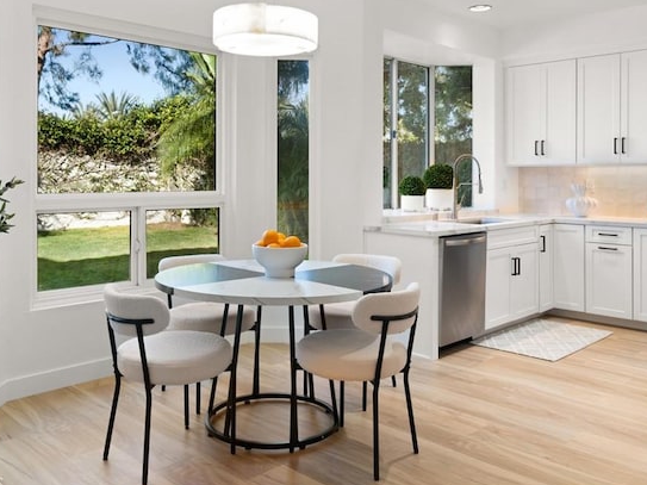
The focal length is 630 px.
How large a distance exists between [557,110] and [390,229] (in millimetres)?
2365

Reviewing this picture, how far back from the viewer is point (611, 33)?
18.2 ft

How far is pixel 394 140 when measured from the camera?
6.00m

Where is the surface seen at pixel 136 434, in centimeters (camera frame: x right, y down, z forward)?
(-93, 95, 312)

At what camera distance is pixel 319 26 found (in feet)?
15.4

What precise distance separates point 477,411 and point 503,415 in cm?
14

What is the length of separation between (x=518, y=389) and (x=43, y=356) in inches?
113

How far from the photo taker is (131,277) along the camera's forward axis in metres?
4.35

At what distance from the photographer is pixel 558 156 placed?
5977 millimetres

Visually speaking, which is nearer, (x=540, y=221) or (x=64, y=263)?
(x=64, y=263)

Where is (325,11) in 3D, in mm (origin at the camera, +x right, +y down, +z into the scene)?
(17, -1720, 4704)

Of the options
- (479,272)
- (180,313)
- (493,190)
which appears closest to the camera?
(180,313)

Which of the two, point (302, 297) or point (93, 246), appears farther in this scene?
point (93, 246)

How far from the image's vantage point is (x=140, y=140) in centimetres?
433

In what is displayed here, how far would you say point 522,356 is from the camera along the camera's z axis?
15.1ft

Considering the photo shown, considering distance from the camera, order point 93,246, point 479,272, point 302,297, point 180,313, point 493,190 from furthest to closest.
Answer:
point 493,190, point 479,272, point 93,246, point 180,313, point 302,297

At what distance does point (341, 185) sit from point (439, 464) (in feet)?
8.02

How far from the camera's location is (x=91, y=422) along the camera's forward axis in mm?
3283

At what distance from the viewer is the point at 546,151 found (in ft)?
19.8

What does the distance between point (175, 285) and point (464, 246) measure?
2500 millimetres

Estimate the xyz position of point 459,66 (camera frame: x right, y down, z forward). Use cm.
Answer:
(137, -177, 640)

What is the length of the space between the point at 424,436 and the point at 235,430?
0.93 m

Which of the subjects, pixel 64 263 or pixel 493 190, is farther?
pixel 493 190
